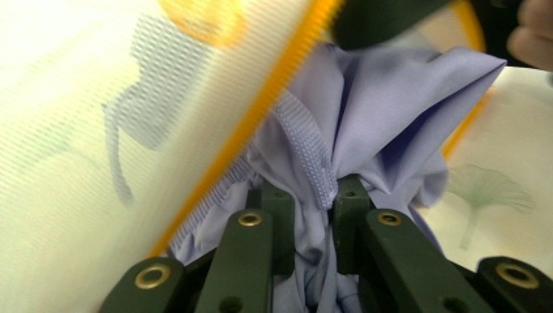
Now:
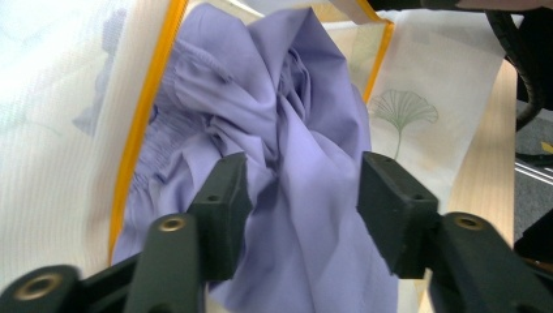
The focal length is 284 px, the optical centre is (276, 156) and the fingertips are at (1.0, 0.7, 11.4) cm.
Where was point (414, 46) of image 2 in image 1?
[515, 119]
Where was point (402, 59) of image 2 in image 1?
[495, 132]
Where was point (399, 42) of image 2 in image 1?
[496, 111]
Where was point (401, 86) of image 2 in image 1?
[486, 163]
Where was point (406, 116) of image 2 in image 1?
[487, 197]
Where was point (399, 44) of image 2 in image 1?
[496, 115]
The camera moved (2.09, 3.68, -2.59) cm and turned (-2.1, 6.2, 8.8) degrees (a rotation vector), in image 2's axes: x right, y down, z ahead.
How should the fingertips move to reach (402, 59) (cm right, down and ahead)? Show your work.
Same point in image 1: (495, 132)
Lens distortion: small
Without the rotation = (495, 132) rotated by (2.1, -6.2, -8.8) degrees = (444, 95)
Disparity in x = 444 - 402 = 42 px
Pixels from centre = 444 - 276 = 168 px
Depth = (focal length * move right - pixels from centre * move ahead) / disparity = (284 * 2.09 - 168 * (-2.59)) / 42 = (593.56 - (-435.12)) / 42 = 1028.68 / 42 = 24.5 cm
Right of the camera = (x - centre x) * depth / focal length = (402 - 276) * 24.5 / 284 = 10.9 cm
Down from the camera = (y - centre y) * depth / focal length = (59 - 156) * 24.5 / 284 = -8.4 cm
From the fingertips = (right, down, depth) - fingertips = (10.9, -8.4, 24.5) - (1.0, 0.7, 11.4) = (9.9, -9.1, 13.1) cm
Between the fingers? no
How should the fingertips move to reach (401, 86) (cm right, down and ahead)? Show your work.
Same point in image 1: (486, 163)
Lens distortion: small
Without the rotation = (486, 163) rotated by (2.1, -6.2, -8.8) degrees = (440, 125)
Disparity in x = 440 - 401 = 39 px
Pixels from centre = 440 - 276 = 164 px
Depth = (focal length * move right - pixels from centre * move ahead) / disparity = (284 * 2.09 - 164 * (-2.59)) / 39 = (593.56 - (-424.76)) / 39 = 1018.32 / 39 = 26.1 cm
Right of the camera = (x - centre x) * depth / focal length = (401 - 276) * 26.1 / 284 = 11.5 cm
Down from the camera = (y - centre y) * depth / focal length = (86 - 156) * 26.1 / 284 = -6.4 cm
From the fingertips = (right, down, depth) - fingertips = (11.5, -6.4, 26.1) - (1.0, 0.7, 11.4) = (10.5, -7.1, 14.7) cm
Between the fingers? no
